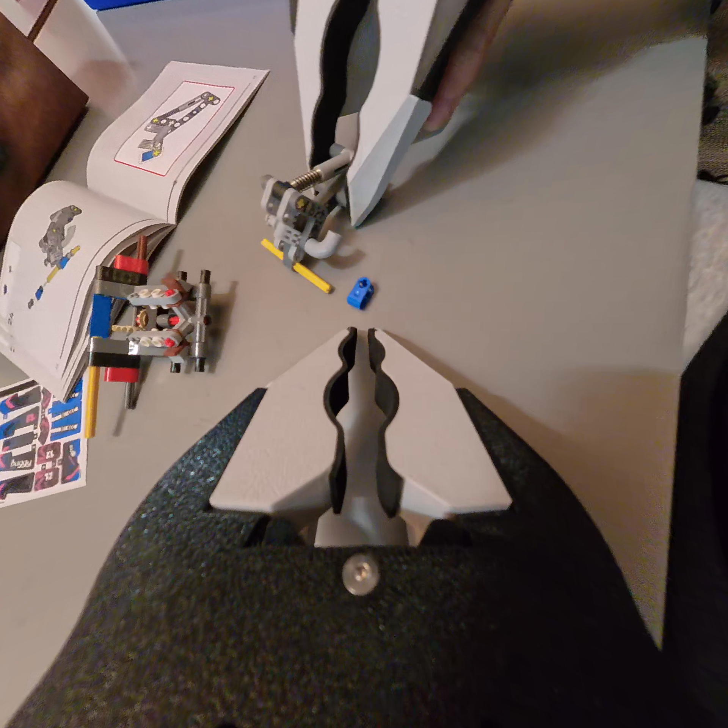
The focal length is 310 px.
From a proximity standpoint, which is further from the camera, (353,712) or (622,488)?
(622,488)

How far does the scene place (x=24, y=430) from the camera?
0.197 m

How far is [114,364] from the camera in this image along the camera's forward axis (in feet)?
0.564

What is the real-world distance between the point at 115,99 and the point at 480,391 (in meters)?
0.381

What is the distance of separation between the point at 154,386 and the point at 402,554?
18.3 cm

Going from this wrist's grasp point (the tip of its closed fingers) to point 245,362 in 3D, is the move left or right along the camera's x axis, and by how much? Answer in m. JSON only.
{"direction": "left", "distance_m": 0.066}

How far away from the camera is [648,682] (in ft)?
0.138

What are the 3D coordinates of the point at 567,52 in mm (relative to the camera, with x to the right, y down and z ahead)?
(110, -169, 166)

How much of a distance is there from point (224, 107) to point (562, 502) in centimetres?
30.0

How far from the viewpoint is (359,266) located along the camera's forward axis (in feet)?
0.544

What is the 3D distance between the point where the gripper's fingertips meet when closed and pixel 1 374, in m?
0.263

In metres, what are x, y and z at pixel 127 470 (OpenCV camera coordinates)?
(-0.132, 0.060, 0.170)

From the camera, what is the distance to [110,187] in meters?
0.226

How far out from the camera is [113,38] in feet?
0.950

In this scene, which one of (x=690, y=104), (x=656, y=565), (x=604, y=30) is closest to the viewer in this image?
(x=656, y=565)

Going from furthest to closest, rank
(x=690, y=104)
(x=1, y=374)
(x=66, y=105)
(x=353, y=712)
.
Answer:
(x=66, y=105), (x=1, y=374), (x=690, y=104), (x=353, y=712)

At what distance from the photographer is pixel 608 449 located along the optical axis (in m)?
0.119

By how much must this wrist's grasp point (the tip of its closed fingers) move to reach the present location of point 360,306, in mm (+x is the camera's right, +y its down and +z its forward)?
(-2, -15, 3)

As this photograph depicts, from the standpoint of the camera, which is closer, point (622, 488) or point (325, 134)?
point (622, 488)

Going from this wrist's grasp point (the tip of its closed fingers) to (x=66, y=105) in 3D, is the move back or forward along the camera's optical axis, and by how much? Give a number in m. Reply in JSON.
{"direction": "forward", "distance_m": 0.103}

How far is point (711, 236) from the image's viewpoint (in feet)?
0.562

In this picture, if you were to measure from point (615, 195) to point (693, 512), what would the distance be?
0.136 metres

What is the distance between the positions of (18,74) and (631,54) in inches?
15.94

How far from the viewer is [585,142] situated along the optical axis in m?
0.151

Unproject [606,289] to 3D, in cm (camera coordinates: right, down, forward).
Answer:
(10.5, -3.2, 13.3)

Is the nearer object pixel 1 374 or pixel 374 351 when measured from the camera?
pixel 374 351

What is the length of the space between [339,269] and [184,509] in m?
0.136
